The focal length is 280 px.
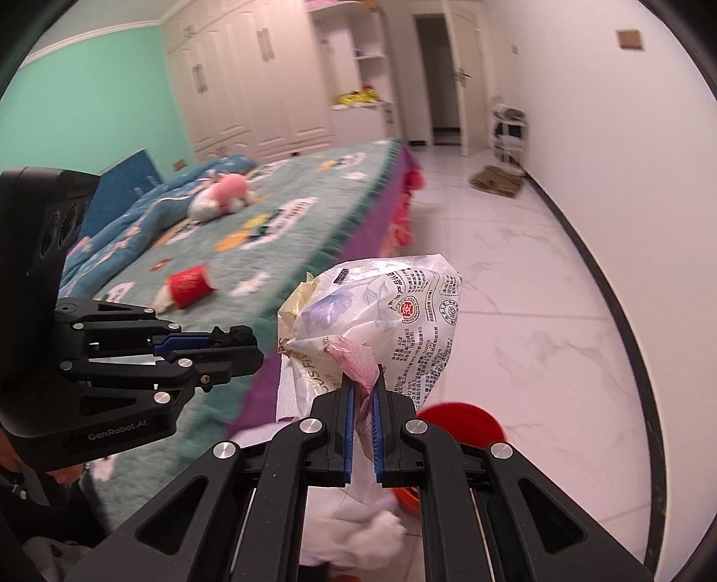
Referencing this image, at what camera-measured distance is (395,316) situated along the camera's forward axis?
11.9 cm

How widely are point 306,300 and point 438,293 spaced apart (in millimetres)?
68

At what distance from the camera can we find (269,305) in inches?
15.15

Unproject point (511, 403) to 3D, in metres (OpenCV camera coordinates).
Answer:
(0.465, 0.302, 0.708)

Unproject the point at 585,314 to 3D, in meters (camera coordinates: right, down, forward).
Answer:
(0.945, 0.045, 0.863)

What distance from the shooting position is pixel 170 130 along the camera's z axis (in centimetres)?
191.9

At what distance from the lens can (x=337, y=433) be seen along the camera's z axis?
0.078 meters

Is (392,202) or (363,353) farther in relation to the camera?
(392,202)

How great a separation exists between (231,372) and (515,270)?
1300mm

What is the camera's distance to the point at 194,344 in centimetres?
13.3

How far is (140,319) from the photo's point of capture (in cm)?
13.7

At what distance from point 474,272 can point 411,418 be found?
121.3 centimetres

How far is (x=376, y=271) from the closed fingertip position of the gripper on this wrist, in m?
0.053

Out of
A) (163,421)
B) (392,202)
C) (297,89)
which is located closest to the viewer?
(163,421)

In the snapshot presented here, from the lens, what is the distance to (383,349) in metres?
0.115

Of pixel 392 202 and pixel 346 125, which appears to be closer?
pixel 392 202

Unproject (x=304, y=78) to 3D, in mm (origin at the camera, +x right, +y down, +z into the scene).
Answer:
(-431, -1818, 1656)

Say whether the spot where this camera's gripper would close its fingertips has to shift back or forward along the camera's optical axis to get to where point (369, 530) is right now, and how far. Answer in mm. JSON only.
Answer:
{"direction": "forward", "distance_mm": 111}

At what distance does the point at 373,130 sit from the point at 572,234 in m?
1.629

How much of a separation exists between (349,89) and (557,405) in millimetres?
2591

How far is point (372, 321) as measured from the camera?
0.375 ft

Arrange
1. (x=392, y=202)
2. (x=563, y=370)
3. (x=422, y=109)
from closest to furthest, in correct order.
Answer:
1. (x=563, y=370)
2. (x=392, y=202)
3. (x=422, y=109)

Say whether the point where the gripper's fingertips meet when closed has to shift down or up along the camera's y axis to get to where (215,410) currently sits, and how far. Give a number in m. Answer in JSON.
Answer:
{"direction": "down", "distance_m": 0.083}

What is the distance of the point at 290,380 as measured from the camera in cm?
13.5

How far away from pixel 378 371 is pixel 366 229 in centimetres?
62.1

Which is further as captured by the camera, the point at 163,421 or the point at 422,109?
the point at 422,109

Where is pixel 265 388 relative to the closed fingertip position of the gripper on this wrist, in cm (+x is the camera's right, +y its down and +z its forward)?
(-11.6, 6.9, 19.2)
